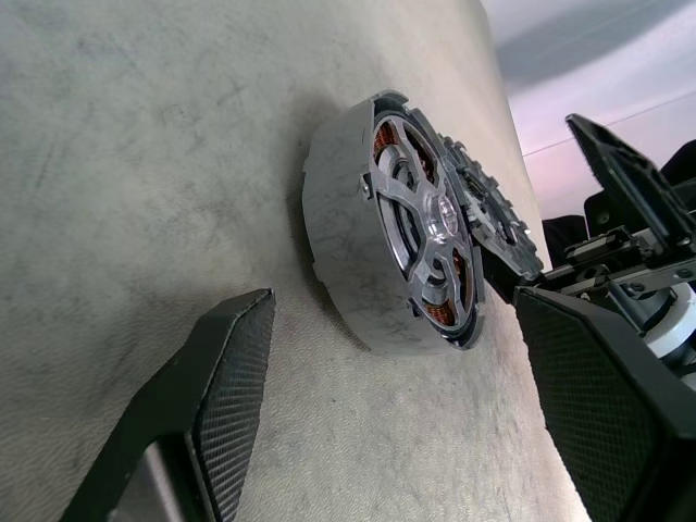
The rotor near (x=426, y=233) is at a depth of 12.7 cm.
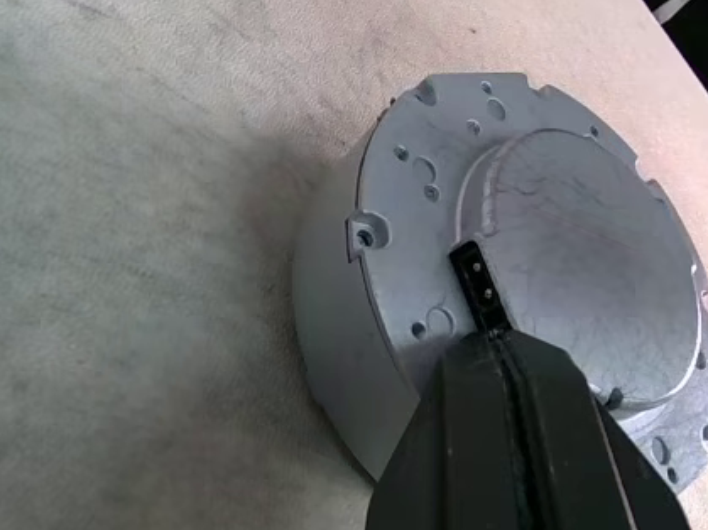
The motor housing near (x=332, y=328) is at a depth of 10.9 cm.
